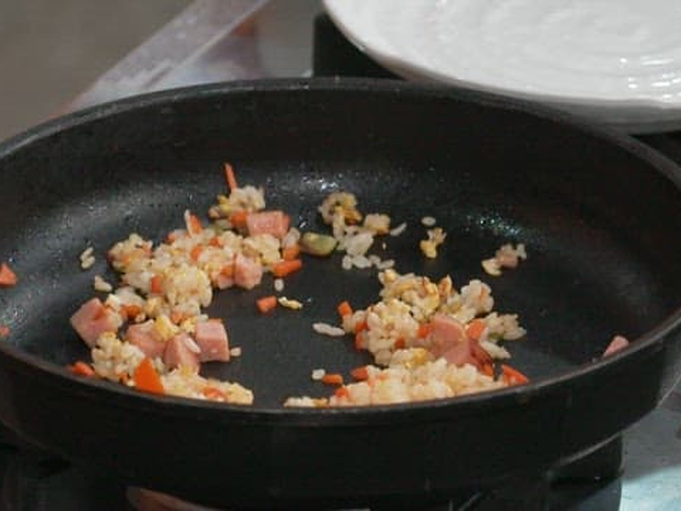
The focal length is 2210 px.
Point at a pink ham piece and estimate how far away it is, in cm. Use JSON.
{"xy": [454, 342], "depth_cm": 80.8}
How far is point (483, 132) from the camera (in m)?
0.877
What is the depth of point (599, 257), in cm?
85.9
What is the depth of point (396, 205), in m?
0.902
